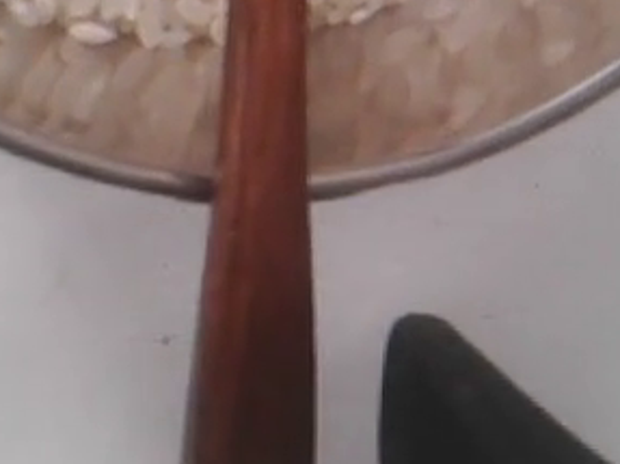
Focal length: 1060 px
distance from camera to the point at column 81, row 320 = 20.3 centimeters
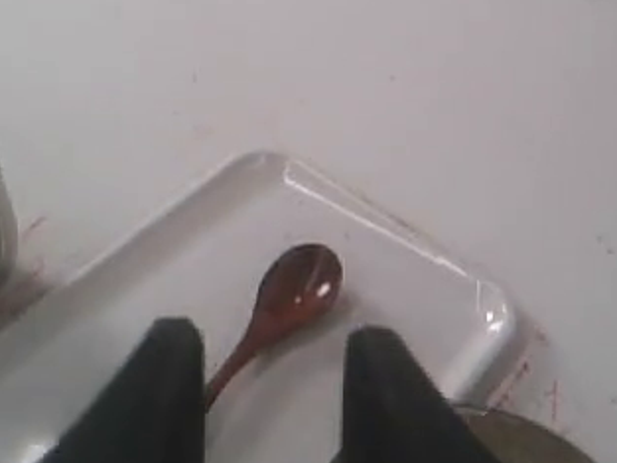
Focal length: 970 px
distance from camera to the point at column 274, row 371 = 51.8 centimeters
